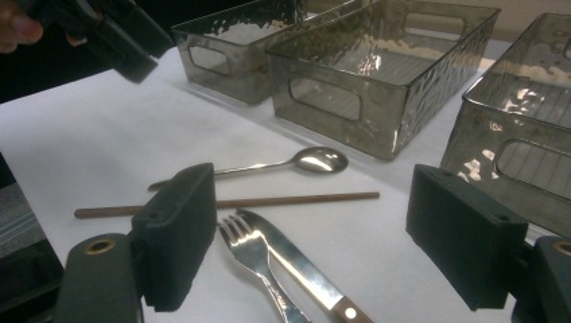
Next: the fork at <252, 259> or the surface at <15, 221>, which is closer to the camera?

The fork at <252, 259>.

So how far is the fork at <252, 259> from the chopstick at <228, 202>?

About 69mm.

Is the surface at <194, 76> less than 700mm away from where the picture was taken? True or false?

True.

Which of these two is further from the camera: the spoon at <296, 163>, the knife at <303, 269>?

The spoon.

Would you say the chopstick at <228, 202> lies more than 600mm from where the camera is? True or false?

False.

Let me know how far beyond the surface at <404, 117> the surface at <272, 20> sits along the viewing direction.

About 289mm.

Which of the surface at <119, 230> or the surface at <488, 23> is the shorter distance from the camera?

The surface at <119, 230>.

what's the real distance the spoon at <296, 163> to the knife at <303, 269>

About 110mm.

